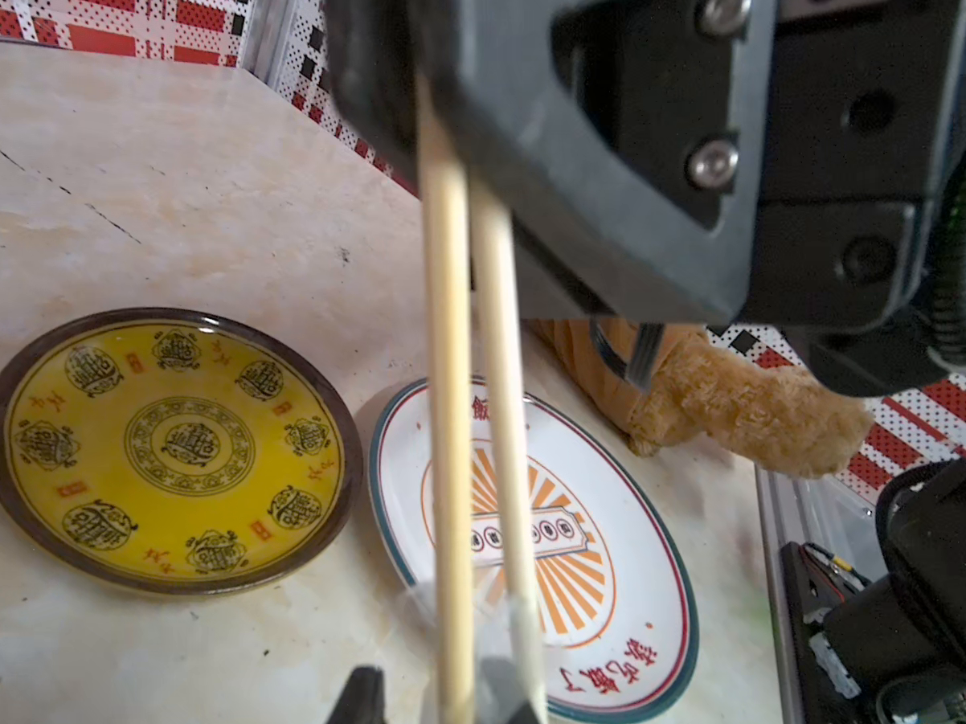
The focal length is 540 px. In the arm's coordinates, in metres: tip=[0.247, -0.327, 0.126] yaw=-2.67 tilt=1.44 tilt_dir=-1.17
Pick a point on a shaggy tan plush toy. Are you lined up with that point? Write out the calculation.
Shaggy tan plush toy: at (770, 414)
Where the gripper would land if lowered straight down: (428, 690)
Gap right in the picture ≈ 0.260 m
Gap up in the picture ≈ 0.232 m
Picture right, in the arm's axes = (cos(yaw), sin(yaw)) = (cos(-2.67), sin(-2.67)) = (-0.891, -0.454)
Picture up, in the arm's axes = (-sin(yaw), cos(yaw)) = (0.454, -0.891)
Move = gap right · picture right + gap up · picture up = 0.260 · (-0.891, -0.454) + 0.232 · (0.454, -0.891) = (-0.126, -0.325) m
Goal = tip + move = (0.247, -0.327) + (-0.126, -0.325) = (0.121, -0.652) m
Distance to move = √((-0.126)² + (-0.325)²) = 0.349 m
Lined up (within 0.02 m)? 0.349 ≥ 0.02, so no
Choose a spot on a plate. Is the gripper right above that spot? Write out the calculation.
Plate: at (170, 451)
Where the gripper would land if lowered straight down: (428, 690)
Gap right in the picture ≈ -0.076 m
Gap up in the picture ≈ 0.131 m
Picture right, in the arm's axes = (cos(yaw), sin(yaw)) = (cos(-2.67), sin(-2.67)) = (-0.891, -0.454)
Picture up, in the arm's axes = (-sin(yaw), cos(yaw)) = (0.454, -0.891)
Move = gap right · picture right + gap up · picture up = -0.076 · (-0.891, -0.454) + 0.131 · (0.454, -0.891) = (0.127, -0.082) m
Goal = tip + move = (0.247, -0.327) + (0.127, -0.082) = (0.374, -0.409) m
Distance to move = √(0.127² + (-0.082)²) = 0.151 m
Lined up (within 0.02 m)? 0.151 ≥ 0.02, so no
